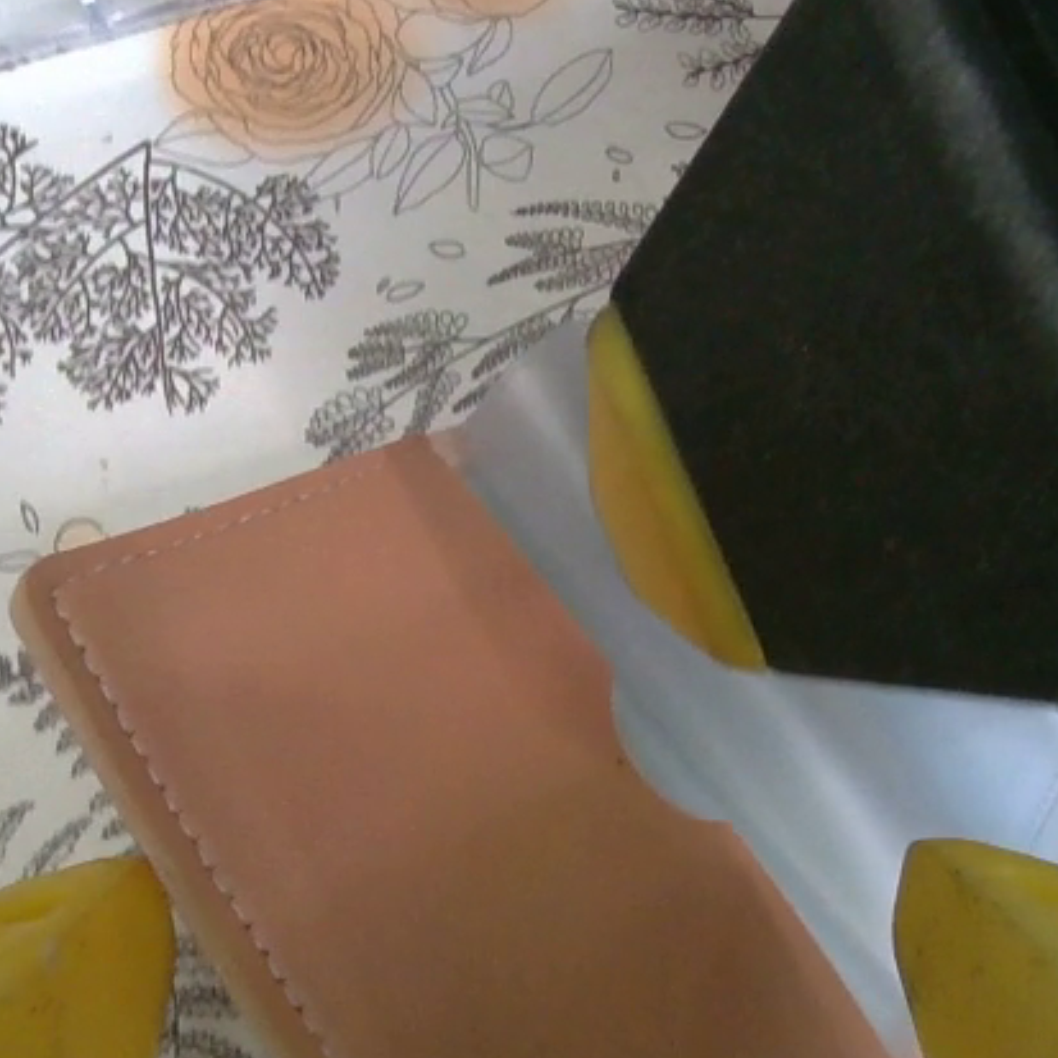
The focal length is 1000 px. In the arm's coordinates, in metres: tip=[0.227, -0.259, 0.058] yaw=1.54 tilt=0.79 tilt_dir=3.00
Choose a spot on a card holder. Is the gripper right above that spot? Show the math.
Card holder: at (431, 815)
Going straight down, the gripper lands at: (519, 896)
Error right in the image ≈ -0.009 m
Error up in the image ≈ 0.009 m
Image right, in the arm's axes = (cos(yaw), sin(yaw)) = (cos(1.54), sin(1.54)) = (0.031, 1.000)
Image up, in the arm's axes = (-sin(yaw), cos(yaw)) = (-1.000, 0.031)
Move = error right × image right + error up × image up = -0.009 × (0.031, 1.000) + 0.009 × (-1.000, 0.031) = (-0.009, -0.009) m
New position = tip + move = (0.227, -0.259) + (-0.009, -0.009) = (0.218, -0.268) m
Length of the move = √((-0.009)² + (-0.009)²) = 0.013 m
Lined up (within 0.02 m)? 0.013 < 0.02, so yes
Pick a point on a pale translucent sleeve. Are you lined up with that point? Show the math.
Pale translucent sleeve: at (841, 764)
Going straight down, the gripper lands at: (519, 896)
Error right in the image ≈ 0.043 m
Error up in the image ≈ 0.015 m
Image right, in the arm's axes = (cos(yaw), sin(yaw)) = (cos(1.54), sin(1.54)) = (0.031, 1.000)
Image up, in the arm's axes = (-sin(yaw), cos(yaw)) = (-1.000, 0.031)
Move = error right × image right + error up × image up = 0.043 × (0.031, 1.000) + 0.015 × (-1.000, 0.031) = (-0.014, 0.043) m
New position = tip + move = (0.227, -0.259) + (-0.014, 0.043) = (0.213, -0.216) m
Length of the move = √((-0.014)² + 0.043²) = 0.045 m
Lined up (within 0.02 m)? 0.045 ≥ 0.02, so no
